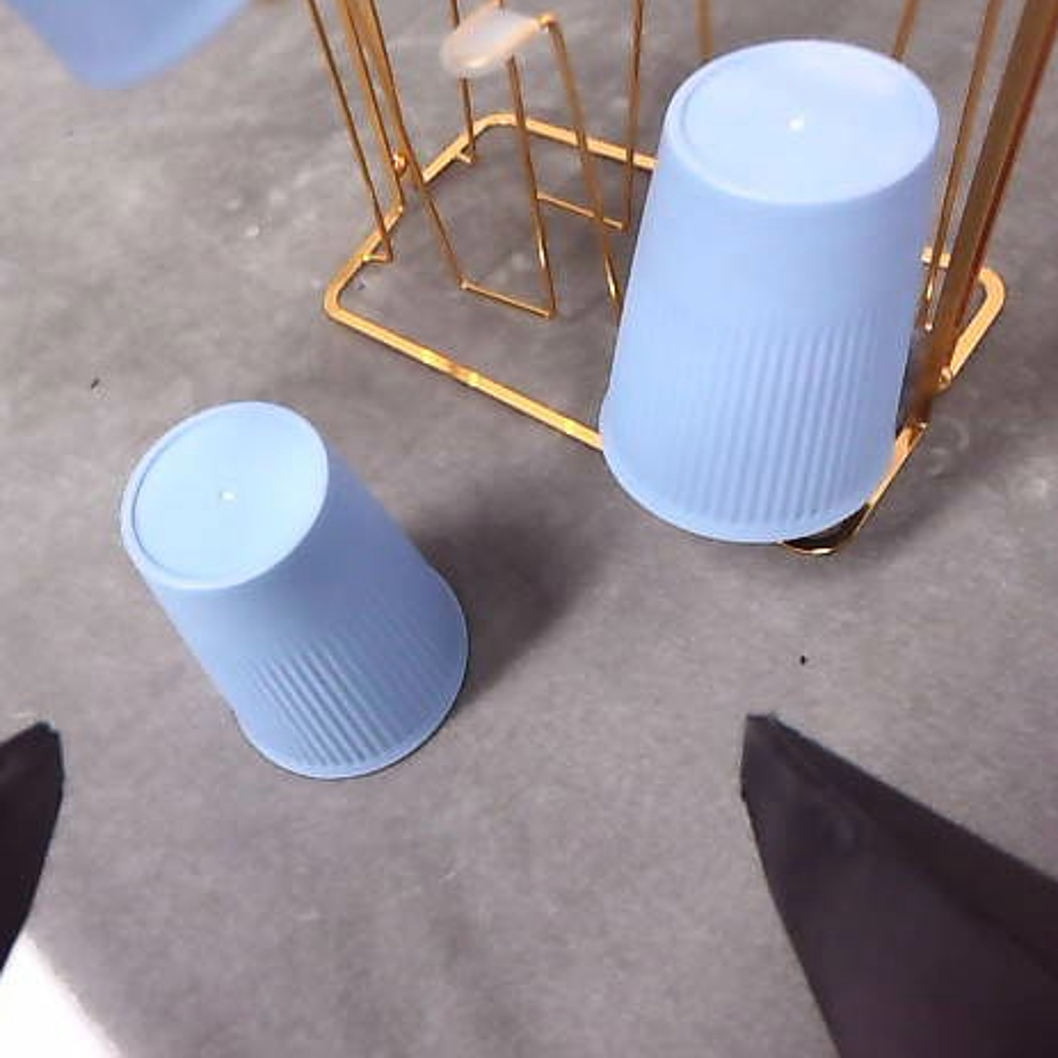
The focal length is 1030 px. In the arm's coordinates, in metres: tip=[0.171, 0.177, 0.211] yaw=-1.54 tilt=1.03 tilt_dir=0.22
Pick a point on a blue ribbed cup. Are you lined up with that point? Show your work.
Blue ribbed cup: pixel (305, 602)
Going straight down, the gripper lands at: (609, 1030)
Error right in the image ~ -0.055 m
Error up in the image ~ 0.082 m
Image right, in the arm's axes = (cos(yaw), sin(yaw)) = (cos(-1.54), sin(-1.54)) = (0.031, -1.000)
Image up, in the arm's axes = (-sin(yaw), cos(yaw)) = (1.000, 0.031)
Move = error right * image right + error up * image up = -0.055 * (0.031, -1.000) + 0.082 * (1.000, 0.031) = (0.080, 0.058) m
New position = tip + move = (0.171, 0.177) + (0.080, 0.058) = (0.251, 0.235) m
Distance to move = sqrt(0.080**2 + 0.058**2) = 0.099 m
Lined up (within 0.02 m)? 0.099 >= 0.02, so no
